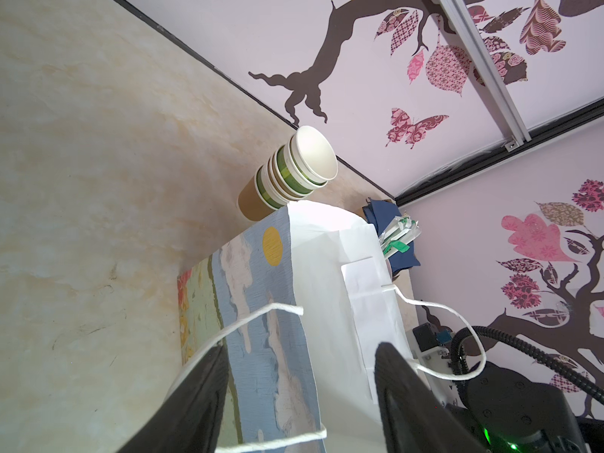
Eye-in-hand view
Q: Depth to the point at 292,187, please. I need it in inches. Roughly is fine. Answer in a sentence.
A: The estimated depth of the point at 292,187 from the camera is 15 in.
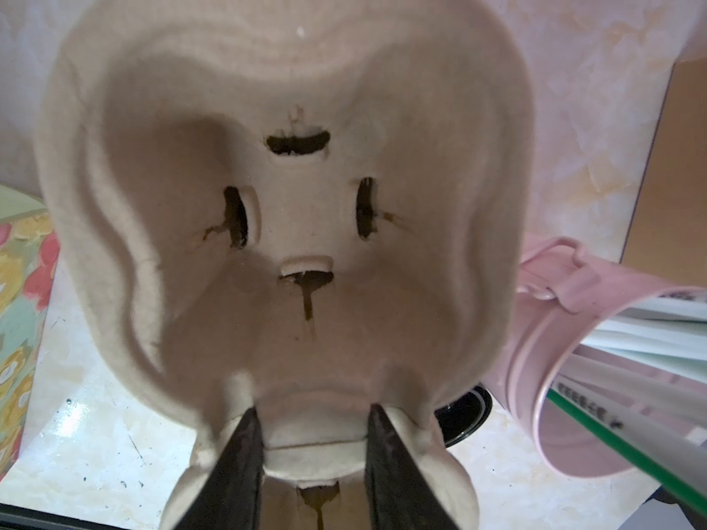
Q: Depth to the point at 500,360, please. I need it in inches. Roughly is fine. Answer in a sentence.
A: The estimated depth of the point at 500,360 from the camera is 6 in.
